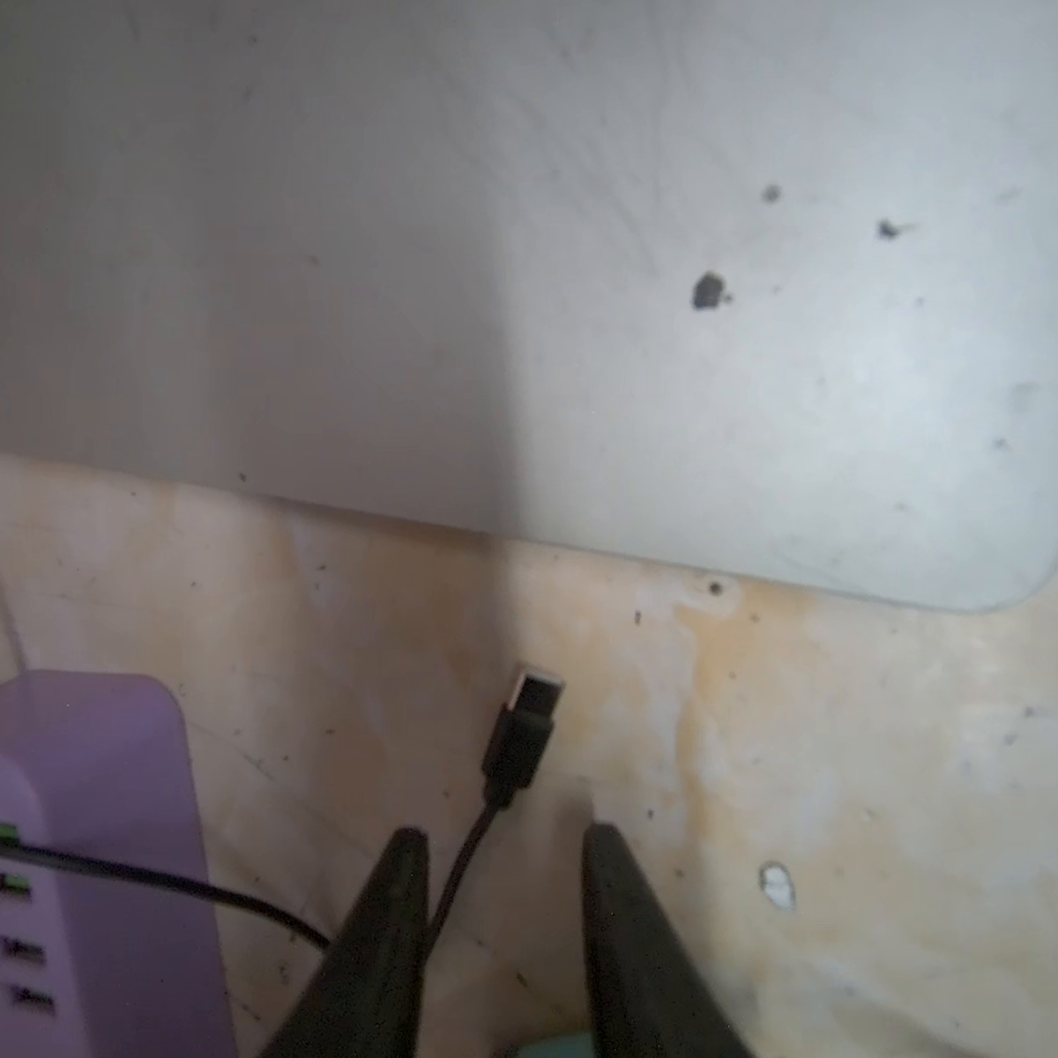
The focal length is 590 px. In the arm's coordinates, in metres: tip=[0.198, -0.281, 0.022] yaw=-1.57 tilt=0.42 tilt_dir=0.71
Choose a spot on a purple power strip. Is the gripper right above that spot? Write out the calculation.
Purple power strip: at (53, 964)
Going straight down, the gripper lands at: (519, 806)
Error right in the image ≈ -0.078 m
Error up in the image ≈ -0.023 m
Image right, in the arm's axes = (cos(yaw), sin(yaw)) = (cos(-1.57), sin(-1.57)) = (0.001, -1.000)
Image up, in the arm's axes = (-sin(yaw), cos(yaw)) = (1.000, 0.001)
Move = error right × image right + error up × image up = -0.078 × (0.001, -1.000) + (-0.023) × (1.000, 0.001) = (-0.023, 0.078) m
New position = tip + move = (0.198, -0.281) + (-0.023, 0.078) = (0.175, -0.203) m
Length of the move = √((-0.023)² + 0.078²) = 0.081 m
Lined up (within 0.02 m)? 0.081 ≥ 0.02, so no
